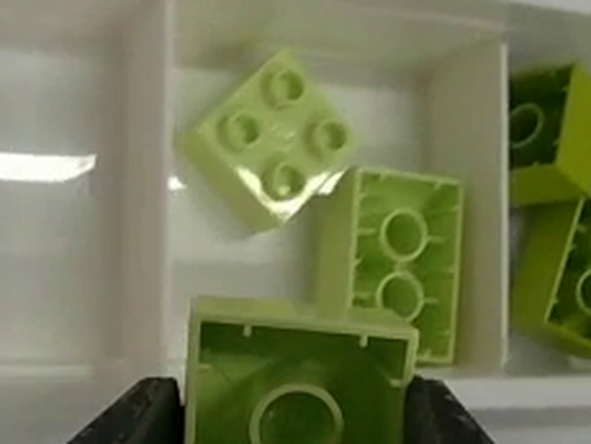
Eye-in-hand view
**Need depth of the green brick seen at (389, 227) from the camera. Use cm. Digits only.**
25.7

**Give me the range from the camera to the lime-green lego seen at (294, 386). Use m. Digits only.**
0.138

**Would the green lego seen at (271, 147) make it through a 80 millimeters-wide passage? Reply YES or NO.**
YES

